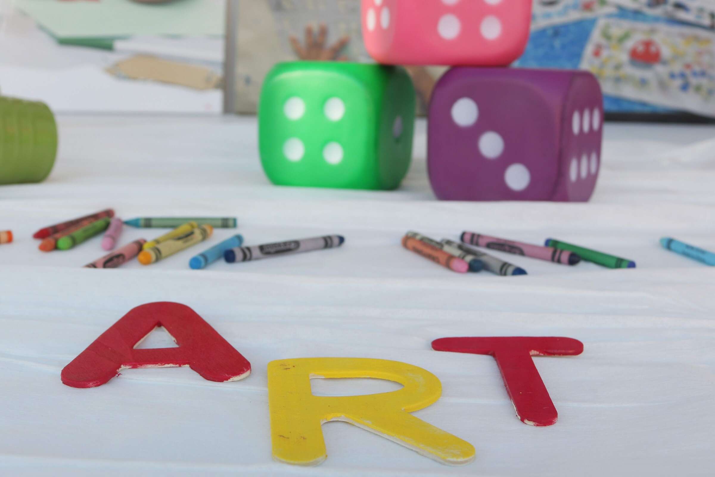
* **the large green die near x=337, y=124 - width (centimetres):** 11.9
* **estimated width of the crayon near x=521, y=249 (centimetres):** 0.9
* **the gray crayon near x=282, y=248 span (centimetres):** 8.6
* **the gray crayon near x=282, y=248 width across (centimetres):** 0.8
